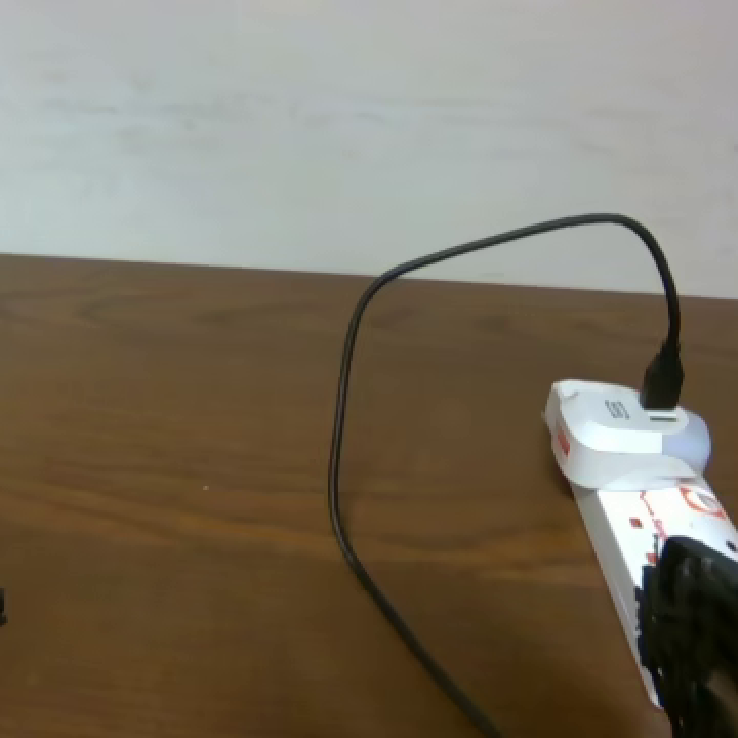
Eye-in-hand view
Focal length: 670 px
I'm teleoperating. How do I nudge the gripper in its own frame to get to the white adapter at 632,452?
162 mm to the right; 104 mm down; 210 mm forward.
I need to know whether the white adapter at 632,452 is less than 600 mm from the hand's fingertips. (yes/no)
Yes.
